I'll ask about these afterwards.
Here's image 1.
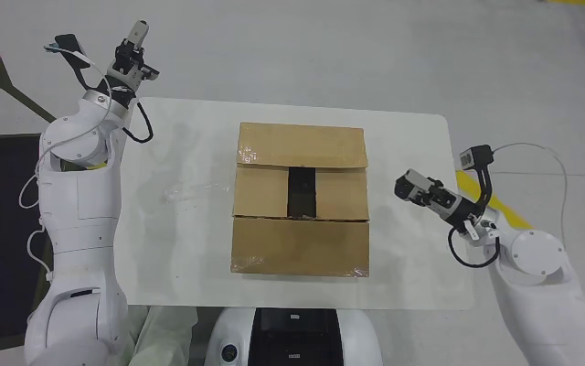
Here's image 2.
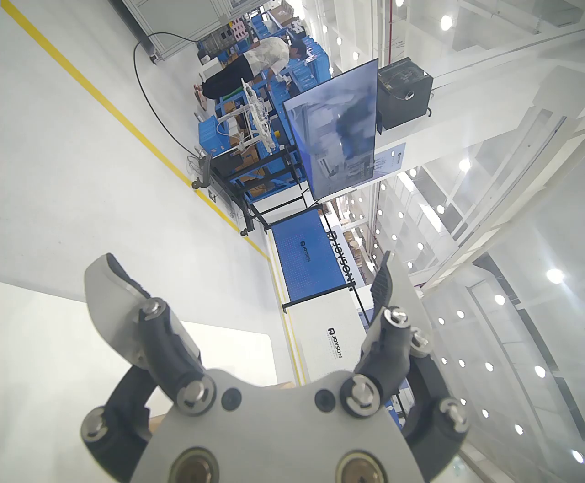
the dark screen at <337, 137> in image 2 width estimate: 0.80 m
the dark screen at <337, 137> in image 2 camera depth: 2.15 m
